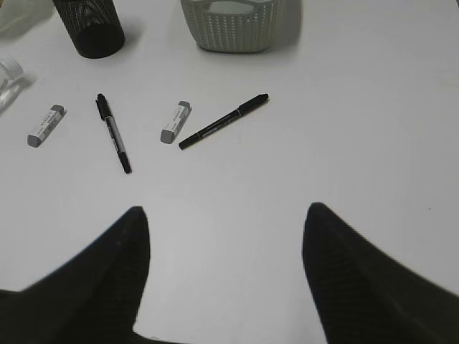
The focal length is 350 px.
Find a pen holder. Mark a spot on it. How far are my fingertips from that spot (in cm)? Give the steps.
Where the fingertips would meet: pixel (227, 232), depth ≈ 12.1 cm
Pen holder: pixel (91, 21), depth ≈ 50.2 cm
Forward = object depth − fingertip depth = 50.2 − 12.1 = 38.1 cm
Right of the fingertips ≈ -19.6 cm
Down from the fingertips ≈ -22.0 cm
Straight-line distance = √(forward² + right² + down²) = √(38.1² + (-19.6)² + (-22.0)²) = 48.2 cm
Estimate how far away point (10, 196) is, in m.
0.406
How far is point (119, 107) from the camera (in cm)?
47.8
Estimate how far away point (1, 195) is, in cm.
40.8
